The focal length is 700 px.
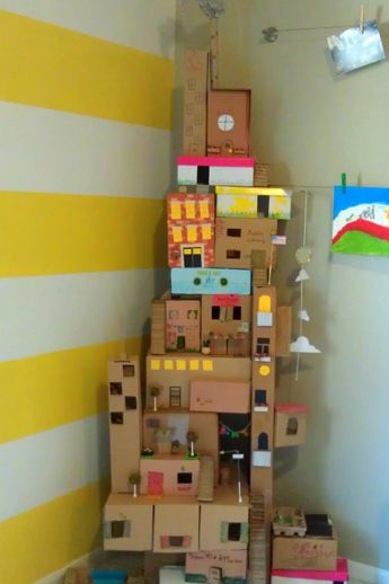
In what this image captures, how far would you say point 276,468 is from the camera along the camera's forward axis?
9.05 ft

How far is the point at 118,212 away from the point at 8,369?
72cm

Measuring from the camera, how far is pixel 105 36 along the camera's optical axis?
2506mm

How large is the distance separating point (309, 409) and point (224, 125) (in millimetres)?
1106

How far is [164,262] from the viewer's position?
9.38 ft

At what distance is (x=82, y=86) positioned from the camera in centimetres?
244

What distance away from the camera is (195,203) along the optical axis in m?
2.48

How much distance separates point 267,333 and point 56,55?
1.16 metres

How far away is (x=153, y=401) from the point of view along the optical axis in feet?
8.14

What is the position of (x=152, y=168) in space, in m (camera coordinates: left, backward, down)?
(0.16, -2.77, -0.48)

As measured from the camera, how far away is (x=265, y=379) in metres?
2.46

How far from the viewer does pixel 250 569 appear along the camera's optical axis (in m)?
2.28

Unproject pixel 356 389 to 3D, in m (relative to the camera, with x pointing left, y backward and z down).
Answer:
(-0.60, -2.58, 0.36)

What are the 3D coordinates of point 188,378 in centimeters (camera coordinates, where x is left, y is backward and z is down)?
(2, -248, 31)

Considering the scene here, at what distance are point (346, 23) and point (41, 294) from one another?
1.41 metres

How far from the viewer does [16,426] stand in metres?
2.32

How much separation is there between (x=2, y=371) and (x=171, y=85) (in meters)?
1.33

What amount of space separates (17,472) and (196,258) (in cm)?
95
